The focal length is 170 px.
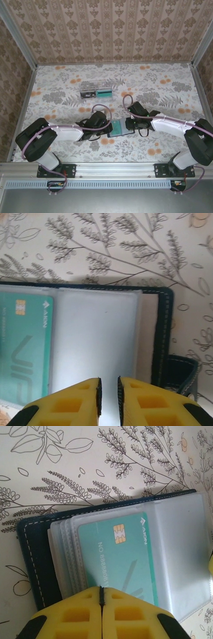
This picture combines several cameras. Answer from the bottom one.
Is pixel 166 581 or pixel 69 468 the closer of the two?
pixel 69 468

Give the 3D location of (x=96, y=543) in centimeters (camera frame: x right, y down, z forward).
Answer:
(-0.6, 0.6, 9.5)

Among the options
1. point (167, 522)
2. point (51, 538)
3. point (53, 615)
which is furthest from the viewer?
point (167, 522)

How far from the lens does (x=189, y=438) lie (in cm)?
18.1

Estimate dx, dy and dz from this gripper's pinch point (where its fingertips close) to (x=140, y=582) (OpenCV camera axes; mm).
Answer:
(25, -1, 23)

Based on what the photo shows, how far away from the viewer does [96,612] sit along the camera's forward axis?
0.065m

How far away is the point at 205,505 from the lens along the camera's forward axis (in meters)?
0.148

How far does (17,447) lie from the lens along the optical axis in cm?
8.3

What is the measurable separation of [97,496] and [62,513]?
28mm

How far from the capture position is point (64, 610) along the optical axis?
0.225ft

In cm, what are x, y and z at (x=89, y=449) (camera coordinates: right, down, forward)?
(-1.1, -5.2, 10.8)

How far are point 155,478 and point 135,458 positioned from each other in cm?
2.7

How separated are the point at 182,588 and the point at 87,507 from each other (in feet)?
0.314

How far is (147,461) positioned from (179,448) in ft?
0.177

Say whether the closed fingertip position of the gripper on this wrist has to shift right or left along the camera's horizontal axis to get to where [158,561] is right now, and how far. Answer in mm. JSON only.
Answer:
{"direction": "right", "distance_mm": 40}

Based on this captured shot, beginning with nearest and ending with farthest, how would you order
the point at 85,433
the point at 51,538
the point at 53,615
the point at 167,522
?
the point at 53,615 < the point at 51,538 < the point at 85,433 < the point at 167,522

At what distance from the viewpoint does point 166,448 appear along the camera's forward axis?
15.7cm

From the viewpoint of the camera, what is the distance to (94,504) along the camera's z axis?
0.110 m

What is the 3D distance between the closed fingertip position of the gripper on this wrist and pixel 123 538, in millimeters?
36

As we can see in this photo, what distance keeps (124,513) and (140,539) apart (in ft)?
0.069

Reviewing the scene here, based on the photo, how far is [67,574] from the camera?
8.6 cm

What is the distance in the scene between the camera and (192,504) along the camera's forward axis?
0.140 metres

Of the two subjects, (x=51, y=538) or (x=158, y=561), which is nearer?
(x=51, y=538)

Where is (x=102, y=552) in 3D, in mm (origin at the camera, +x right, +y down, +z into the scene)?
(-2, 11, 97)

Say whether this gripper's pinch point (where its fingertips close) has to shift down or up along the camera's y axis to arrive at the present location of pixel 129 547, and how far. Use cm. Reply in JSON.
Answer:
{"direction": "up", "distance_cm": 2.5}

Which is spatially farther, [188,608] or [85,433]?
[188,608]
